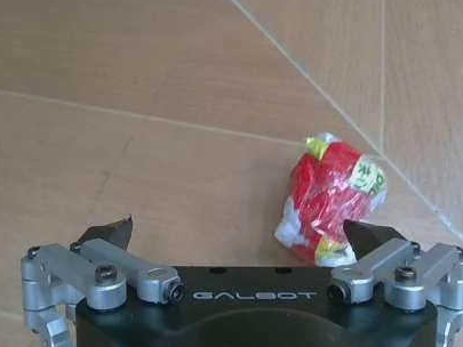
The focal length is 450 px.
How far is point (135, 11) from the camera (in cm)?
36.6
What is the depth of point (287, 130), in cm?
30.8
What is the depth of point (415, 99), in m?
0.323
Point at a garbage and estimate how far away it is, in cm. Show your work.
Pixel: (329, 196)
Edge pixels: (300, 255), (356, 150)
Size in pixels = √((356 − 300)² + (255 − 150)²) = 119 px
Physical size ≈ 6.5 cm
Depth = focal length × physical size / size in pixels = 450 × 6.5 / 119 = 24.6 cm
